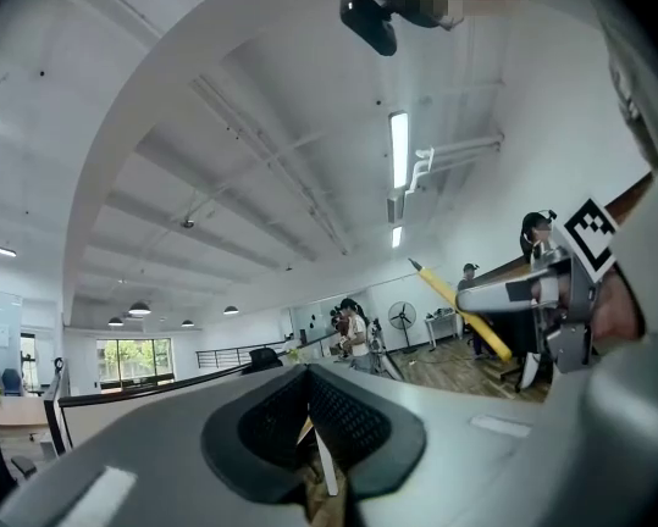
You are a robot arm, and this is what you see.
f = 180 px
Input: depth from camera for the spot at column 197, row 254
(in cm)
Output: 432.4 cm
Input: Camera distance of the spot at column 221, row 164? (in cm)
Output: 224.9 cm
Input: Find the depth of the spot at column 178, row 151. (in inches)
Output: 70.7 in
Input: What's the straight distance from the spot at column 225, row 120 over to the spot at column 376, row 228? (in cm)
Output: 438.1 cm
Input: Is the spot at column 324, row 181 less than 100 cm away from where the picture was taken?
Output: no
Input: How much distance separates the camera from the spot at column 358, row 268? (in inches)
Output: 235.3 in
